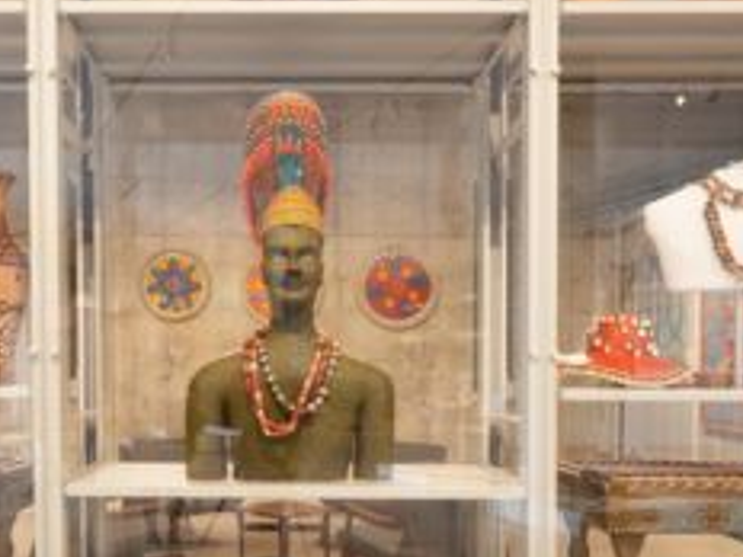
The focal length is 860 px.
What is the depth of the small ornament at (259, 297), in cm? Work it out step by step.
Edge pixels: (252, 264), (261, 325)
Real size parallel to the image plane ~ 14.4 cm
Apparent size = sqrt((261 - 252)**2 + (325 - 264)**2) = 62 px
Depth = focal length * real size / apparent size = 860 * 14.4 / 62 = 199.7 cm
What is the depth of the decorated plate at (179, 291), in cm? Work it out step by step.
Edge pixels: (175, 250), (175, 323)
Real size parallel to the image plane ~ 17.5 cm
Apparent size = 323 - 250 = 73 px
Depth = focal length * real size / apparent size = 860 * 17.5 / 73 = 206.2 cm
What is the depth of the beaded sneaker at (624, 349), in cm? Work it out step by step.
Edge pixels: (560, 368), (689, 369)
Real size parallel to the image plane ~ 26.4 cm
Apparent size = sqrt((689 - 560)**2 + (369 - 368)**2) = 129 px
Depth = focal length * real size / apparent size = 860 * 26.4 / 129 = 176.0 cm
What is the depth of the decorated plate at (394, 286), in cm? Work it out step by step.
Edge pixels: (360, 291), (437, 291)
Real size parallel to the image plane ~ 18.2 cm
Apparent size = 437 - 360 = 77 px
Depth = focal length * real size / apparent size = 860 * 18.2 / 77 = 203.3 cm
